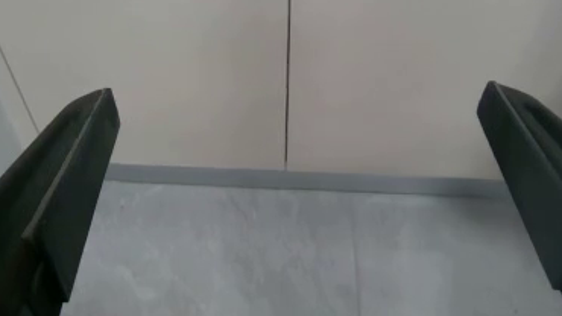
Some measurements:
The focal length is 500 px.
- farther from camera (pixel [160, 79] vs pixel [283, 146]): pixel [283, 146]
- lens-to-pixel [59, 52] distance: 651 mm
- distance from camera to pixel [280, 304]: 830 mm
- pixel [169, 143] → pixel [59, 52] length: 223 mm
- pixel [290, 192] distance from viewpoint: 961 mm
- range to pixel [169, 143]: 796 mm
